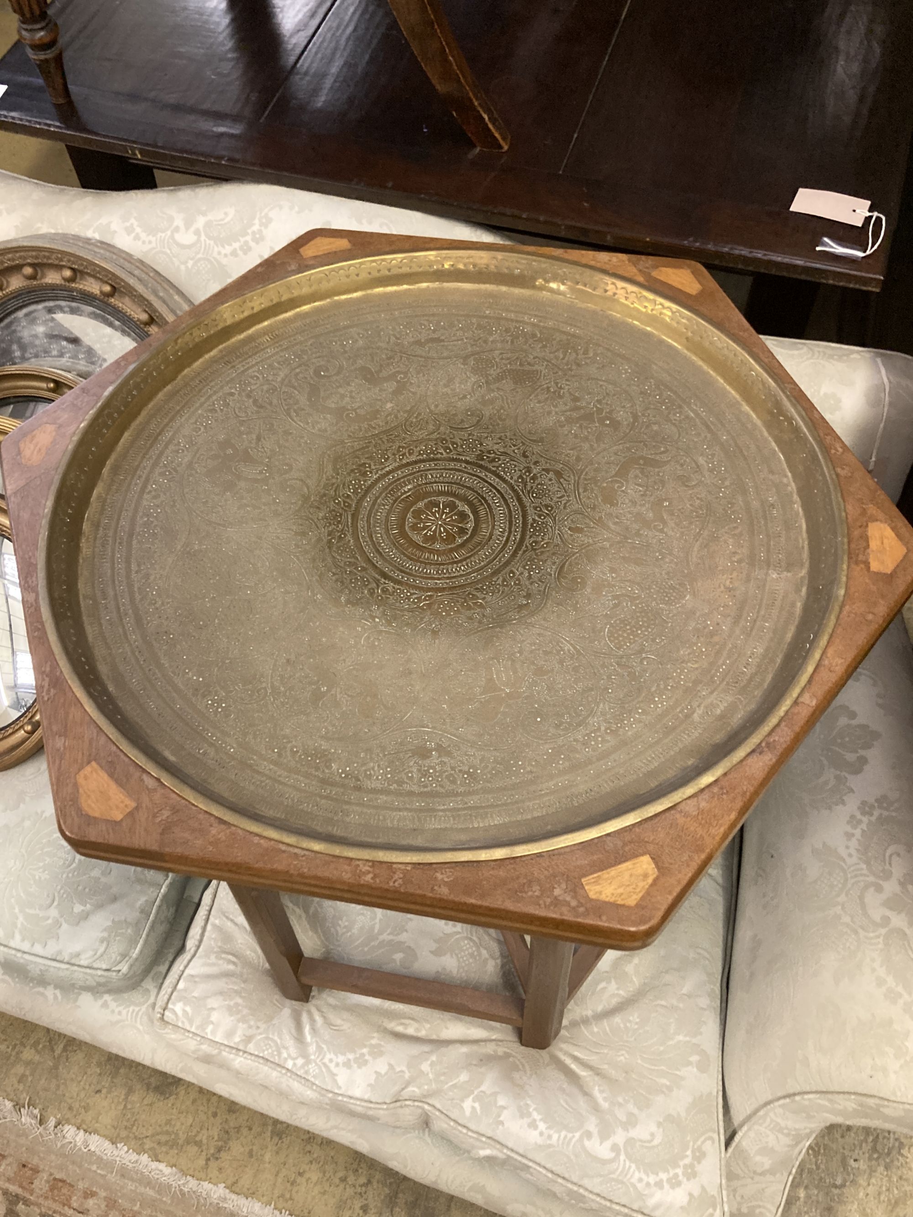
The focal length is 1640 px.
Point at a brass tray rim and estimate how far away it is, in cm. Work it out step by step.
Pixel: (446, 853)
Edge pixels: (44, 604), (847, 561)
Size in the image = sqrt((847 - 44)^2 + (604 - 561)^2) = 804 px
Actual size ≈ 56.3 cm
Distance = focal length * actual size / size in the image = 1640 * 56.3 / 804 = 114.8 cm
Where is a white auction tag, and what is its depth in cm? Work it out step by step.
Pixel: (831, 206)
Edge pixels: (793, 200), (868, 213)
Size in the image = sqrt((868 - 793)^2 + (213 - 200)^2) = 76 px
Actual size ≈ 8.0 cm
Distance = focal length * actual size / size in the image = 1640 * 8.0 / 76 = 172.6 cm
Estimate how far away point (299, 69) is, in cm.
195.1
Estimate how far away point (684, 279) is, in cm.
140.6
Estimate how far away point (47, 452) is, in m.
1.315
